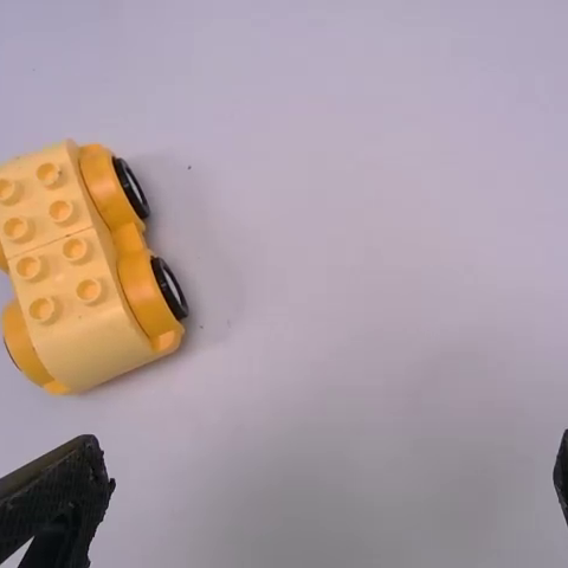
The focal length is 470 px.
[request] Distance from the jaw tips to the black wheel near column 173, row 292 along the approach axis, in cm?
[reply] 8.5 cm
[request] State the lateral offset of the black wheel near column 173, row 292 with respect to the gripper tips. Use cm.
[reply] left by 5.9 cm
